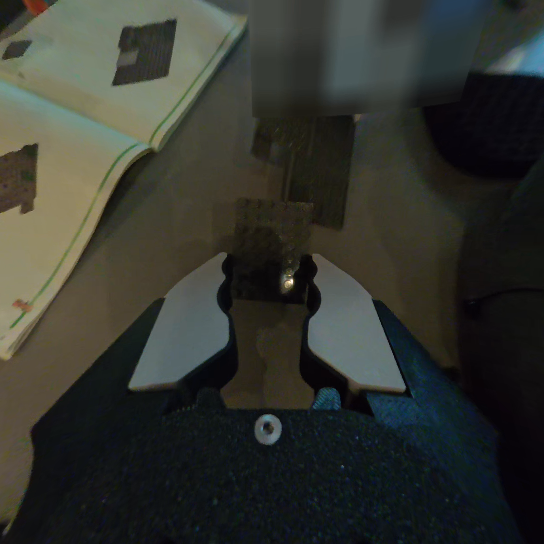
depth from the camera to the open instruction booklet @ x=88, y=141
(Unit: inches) roughly 7.2 inches
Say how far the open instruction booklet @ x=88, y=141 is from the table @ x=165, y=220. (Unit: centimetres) roughly 8.4 centimetres
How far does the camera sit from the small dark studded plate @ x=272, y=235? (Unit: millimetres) roughly 144 millimetres
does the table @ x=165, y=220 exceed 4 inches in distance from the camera yes
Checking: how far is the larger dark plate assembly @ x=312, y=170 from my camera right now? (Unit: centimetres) roughly 22.0 centimetres
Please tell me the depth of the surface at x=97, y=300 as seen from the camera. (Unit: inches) roughly 6.8 inches
